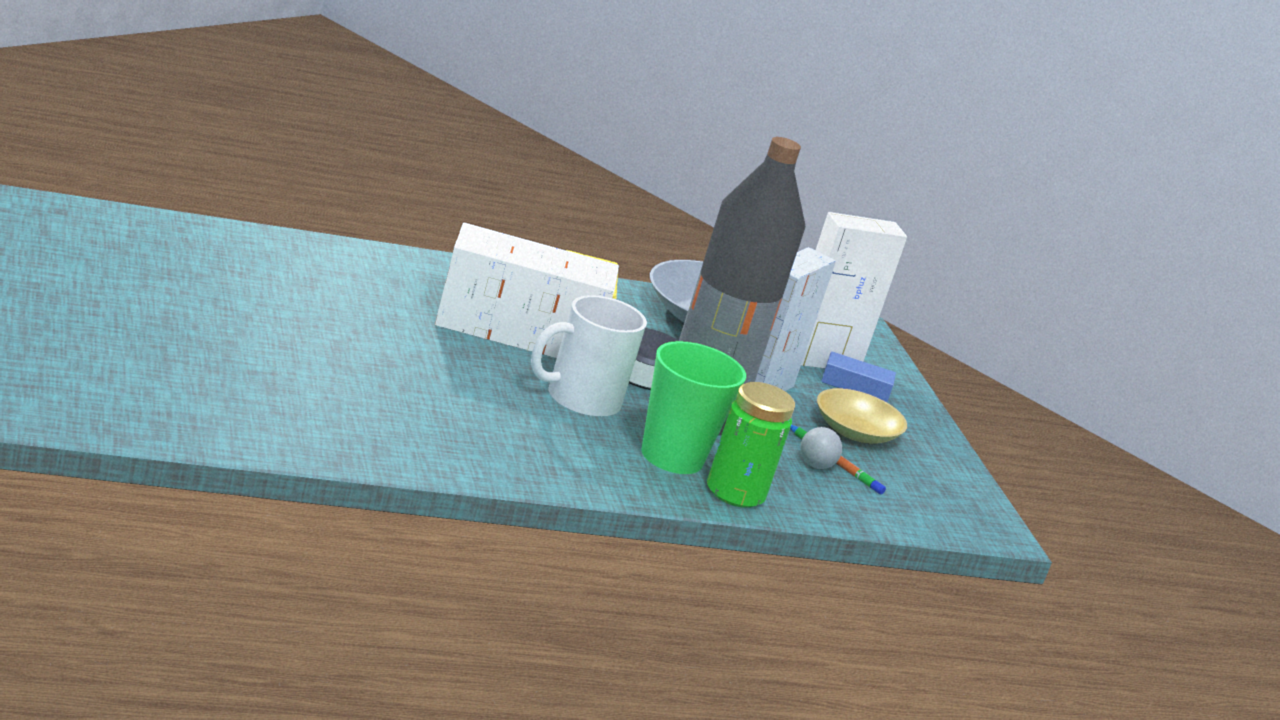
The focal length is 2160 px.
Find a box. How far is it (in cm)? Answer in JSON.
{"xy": [853, 285], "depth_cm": 240.4}
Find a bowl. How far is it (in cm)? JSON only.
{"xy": [860, 416], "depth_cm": 234.8}
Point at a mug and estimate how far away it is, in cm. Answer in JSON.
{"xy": [592, 355], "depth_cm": 216.0}
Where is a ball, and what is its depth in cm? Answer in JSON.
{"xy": [821, 448], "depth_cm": 219.3}
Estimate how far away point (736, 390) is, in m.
2.10
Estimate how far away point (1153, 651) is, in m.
3.80
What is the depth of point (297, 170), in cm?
468.7
